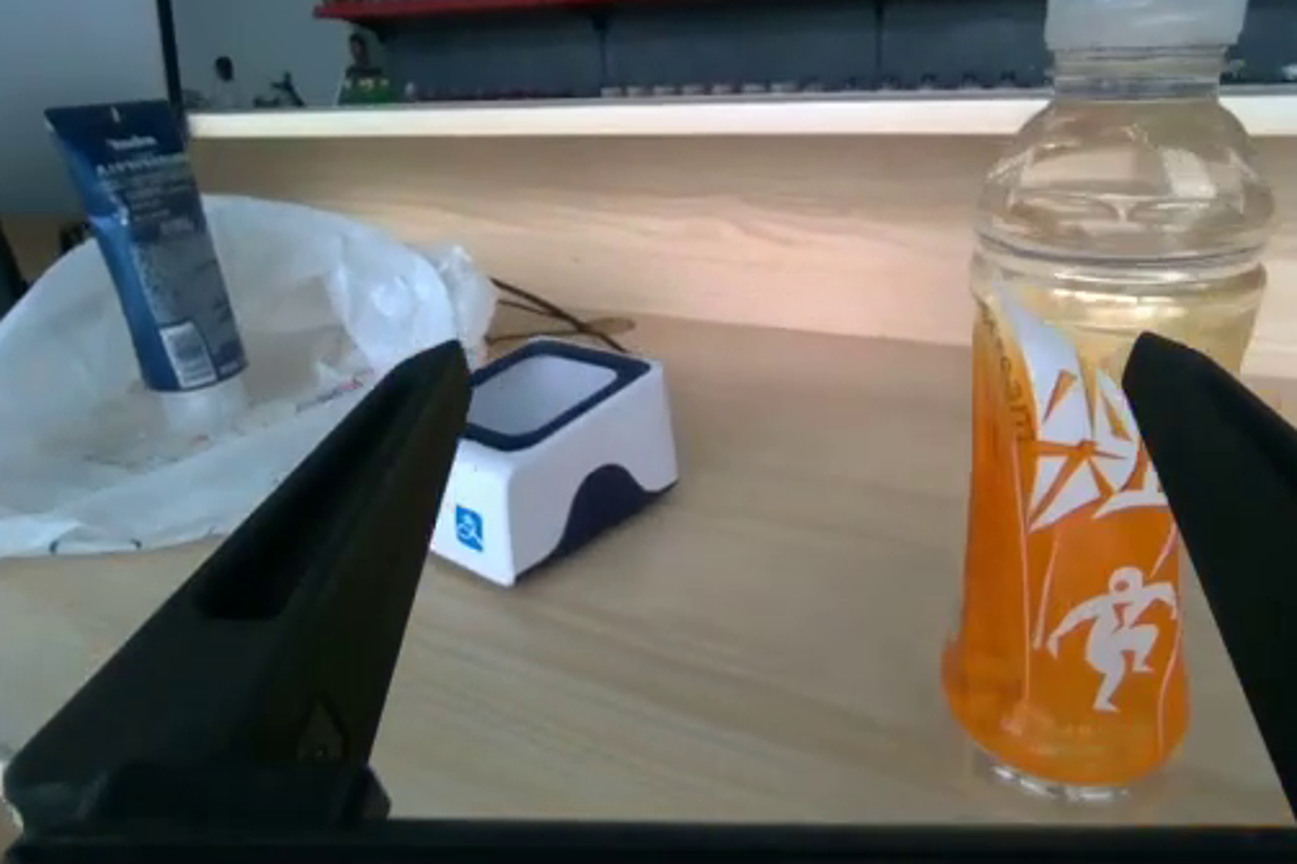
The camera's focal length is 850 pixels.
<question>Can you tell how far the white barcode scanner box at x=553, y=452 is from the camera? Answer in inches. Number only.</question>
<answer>14.1</answer>
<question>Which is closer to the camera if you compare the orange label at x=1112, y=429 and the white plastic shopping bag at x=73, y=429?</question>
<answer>orange label</answer>
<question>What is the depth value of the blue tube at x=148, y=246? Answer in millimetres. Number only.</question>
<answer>500</answer>
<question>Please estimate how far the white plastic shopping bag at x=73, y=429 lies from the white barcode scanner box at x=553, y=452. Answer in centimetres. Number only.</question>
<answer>36.4</answer>
